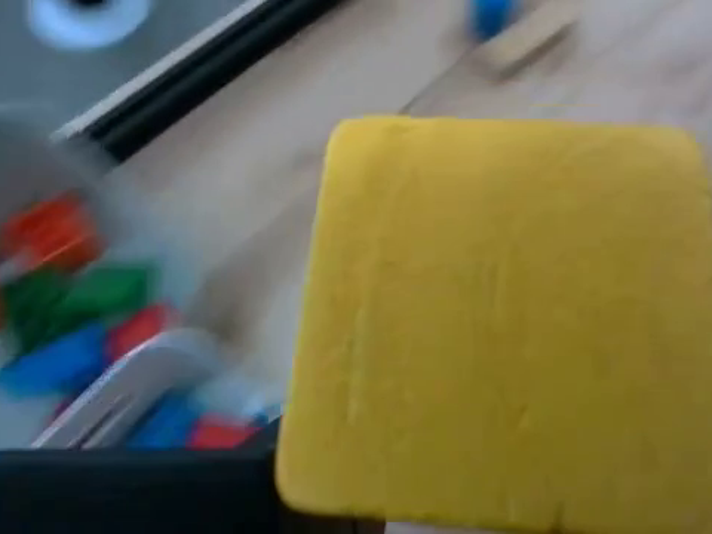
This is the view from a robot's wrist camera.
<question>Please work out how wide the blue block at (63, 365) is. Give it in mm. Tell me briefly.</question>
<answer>26 millimeters</answer>
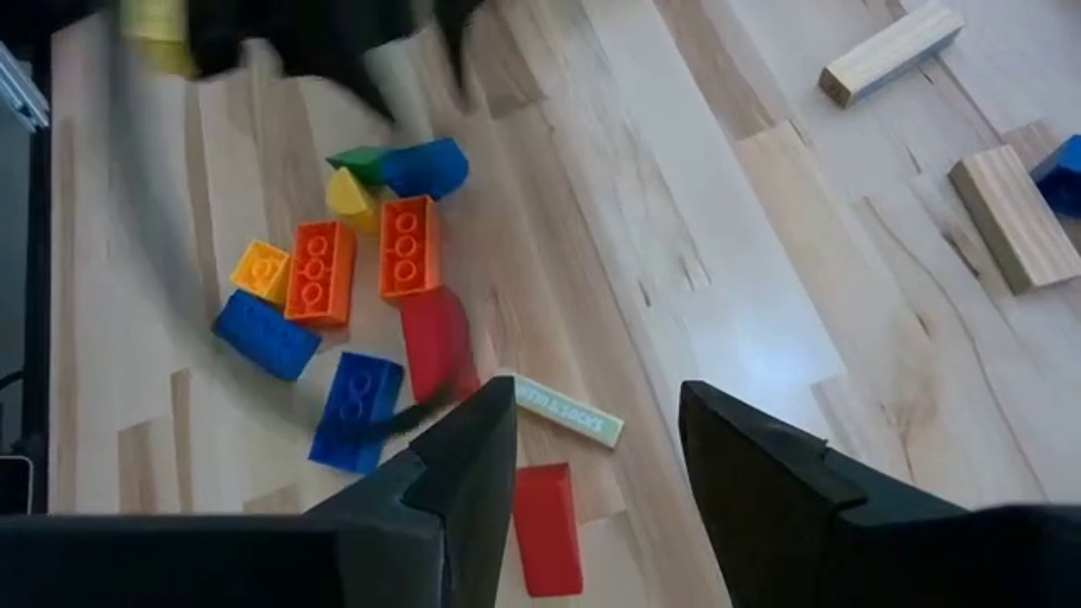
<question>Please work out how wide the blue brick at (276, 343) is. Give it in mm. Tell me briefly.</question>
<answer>32 millimeters</answer>
